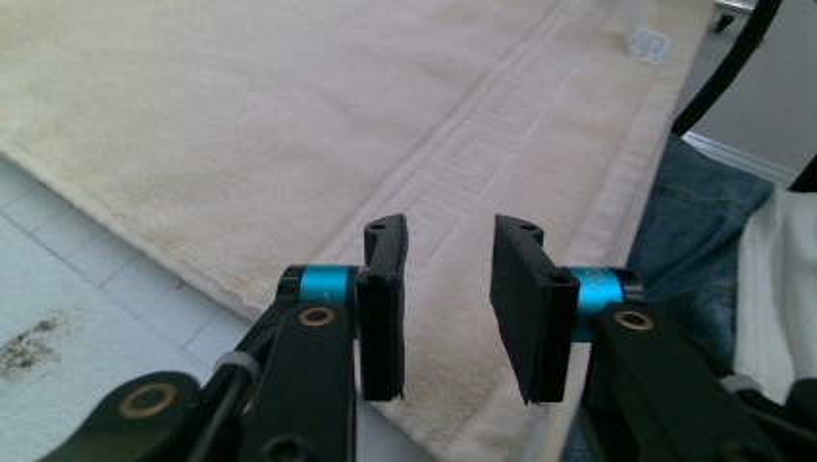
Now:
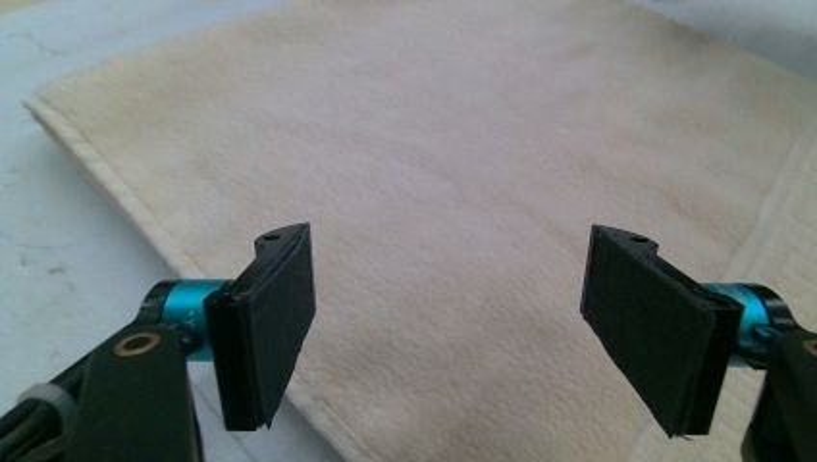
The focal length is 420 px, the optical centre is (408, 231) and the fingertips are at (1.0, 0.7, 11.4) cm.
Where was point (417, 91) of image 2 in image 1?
[230, 19]
